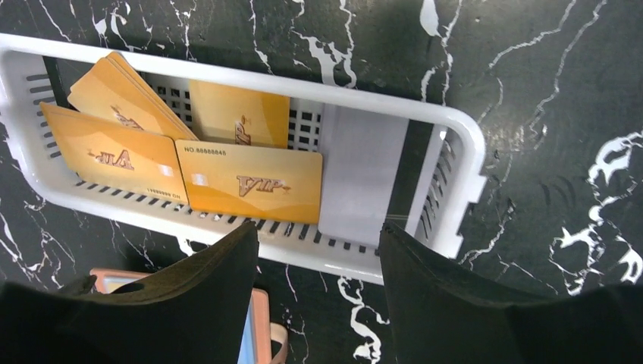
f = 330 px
which one closer to camera, the spot at pixel (x=475, y=114) or the spot at pixel (x=40, y=111)?
Answer: The spot at pixel (x=475, y=114)
distance camera the pale card located at (x=359, y=178)
Report lengths in cm.
Answer: 18.7 centimetres
How far does the camera sit from the spot at pixel (x=439, y=92)? Report lengths in cm.
Answer: 17.8 centimetres
Give me the direct distance from the pale card located at (x=359, y=178) to the spot at pixel (x=40, y=111). Report lengths in cm.
Answer: 20.8 centimetres
Camera-to-spot at pixel (x=402, y=149) range? Report lengths in cm.
Answer: 17.4 centimetres
What depth does the camera see the spot at pixel (x=19, y=51) at? Report lengths in cm.
Answer: 18.6 centimetres
Estimate the distance between the camera and the spot at pixel (x=572, y=241). Report lengths in cm.
Answer: 20.0 centimetres
Is the spot at pixel (x=42, y=127) more distant from the camera than 8.9 centimetres?
Answer: Yes
